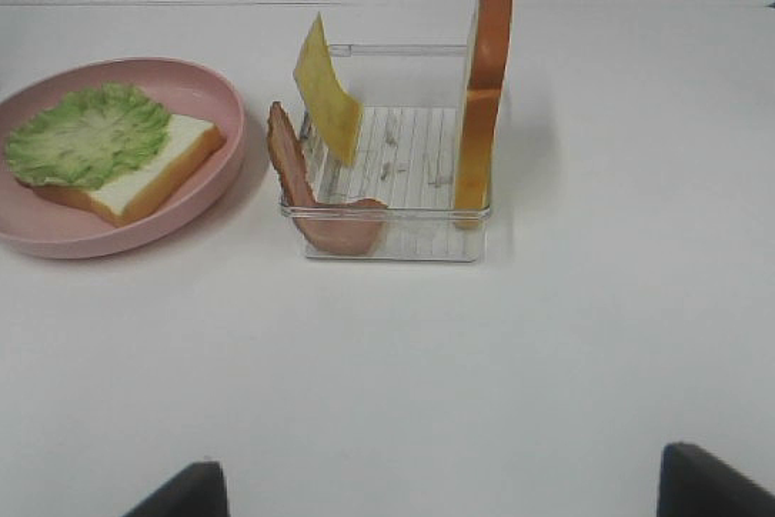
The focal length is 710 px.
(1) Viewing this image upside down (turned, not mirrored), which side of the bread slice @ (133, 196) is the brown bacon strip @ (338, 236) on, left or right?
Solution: Left.
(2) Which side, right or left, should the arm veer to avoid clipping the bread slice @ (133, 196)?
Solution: Right.
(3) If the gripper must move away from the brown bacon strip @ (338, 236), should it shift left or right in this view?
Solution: Right.
